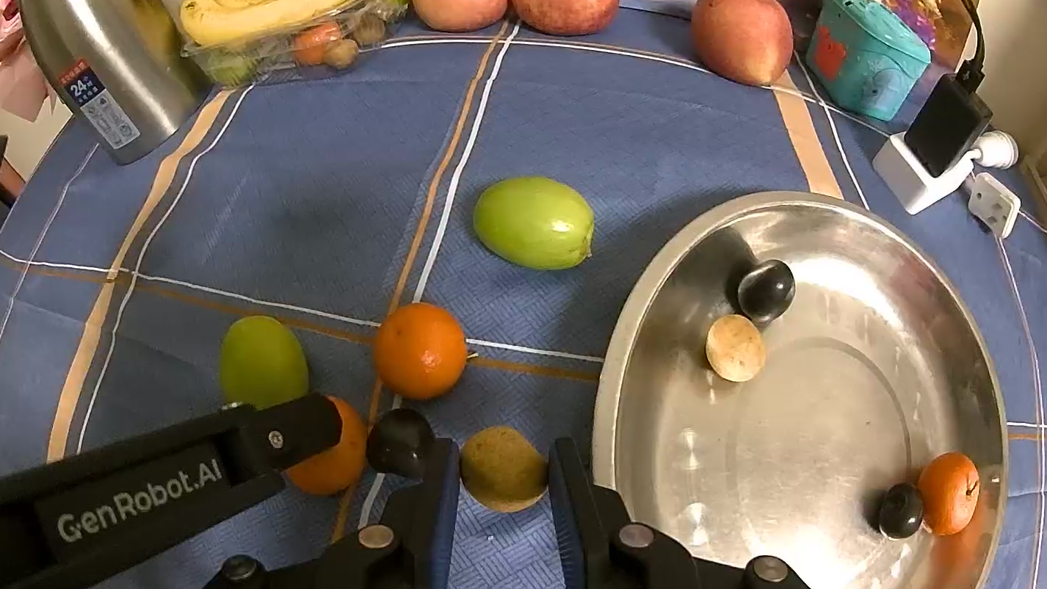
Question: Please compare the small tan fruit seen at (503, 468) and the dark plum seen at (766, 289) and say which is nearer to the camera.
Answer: The nearer one is the small tan fruit.

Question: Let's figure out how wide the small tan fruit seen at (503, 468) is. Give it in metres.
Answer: Roughly 0.03 metres.

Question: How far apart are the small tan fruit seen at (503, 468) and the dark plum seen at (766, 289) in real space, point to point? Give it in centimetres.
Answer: approx 13 centimetres

